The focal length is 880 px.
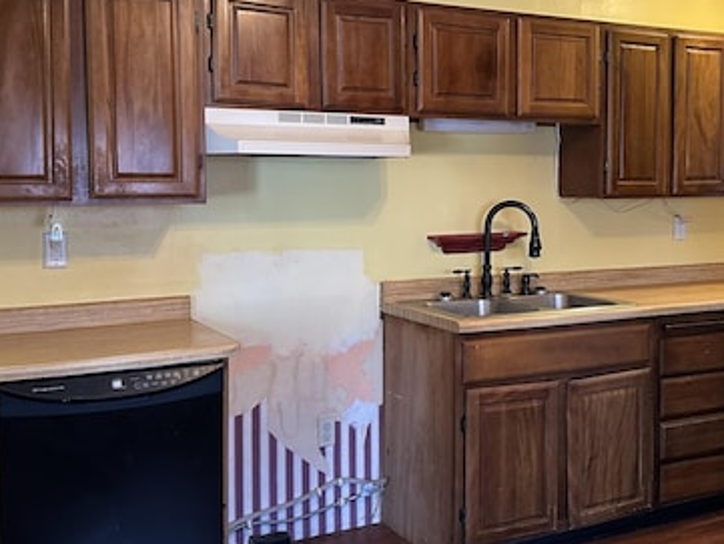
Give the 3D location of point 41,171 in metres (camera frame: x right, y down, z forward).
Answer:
(-0.99, -0.31, 2.84)

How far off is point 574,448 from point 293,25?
74.9 inches

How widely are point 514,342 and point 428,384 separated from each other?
1.25 ft

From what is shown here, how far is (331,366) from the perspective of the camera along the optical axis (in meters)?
3.64

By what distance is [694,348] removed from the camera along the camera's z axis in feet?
11.8

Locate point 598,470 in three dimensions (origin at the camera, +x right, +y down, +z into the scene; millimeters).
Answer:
(931, 780, 3448)

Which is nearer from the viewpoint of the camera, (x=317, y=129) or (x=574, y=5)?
(x=317, y=129)

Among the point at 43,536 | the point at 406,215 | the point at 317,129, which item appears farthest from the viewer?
the point at 406,215

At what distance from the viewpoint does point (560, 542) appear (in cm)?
344

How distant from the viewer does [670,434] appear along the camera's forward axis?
11.8ft

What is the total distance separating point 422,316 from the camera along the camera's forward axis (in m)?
3.41

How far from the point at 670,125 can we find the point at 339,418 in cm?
195

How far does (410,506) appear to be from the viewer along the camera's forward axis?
355 centimetres

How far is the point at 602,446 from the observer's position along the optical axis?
345 cm

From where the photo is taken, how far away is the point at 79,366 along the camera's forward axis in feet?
8.51

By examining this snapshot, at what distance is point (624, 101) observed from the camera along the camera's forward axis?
3.75 metres

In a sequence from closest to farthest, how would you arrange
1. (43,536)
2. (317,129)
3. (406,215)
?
1. (43,536)
2. (317,129)
3. (406,215)

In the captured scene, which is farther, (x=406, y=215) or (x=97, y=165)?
(x=406, y=215)

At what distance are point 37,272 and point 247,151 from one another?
0.86 meters

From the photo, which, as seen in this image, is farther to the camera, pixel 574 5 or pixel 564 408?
pixel 574 5

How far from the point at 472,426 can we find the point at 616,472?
71 centimetres

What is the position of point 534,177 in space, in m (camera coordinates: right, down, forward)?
(0.79, -0.43, 3.98)

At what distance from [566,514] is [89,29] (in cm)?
243
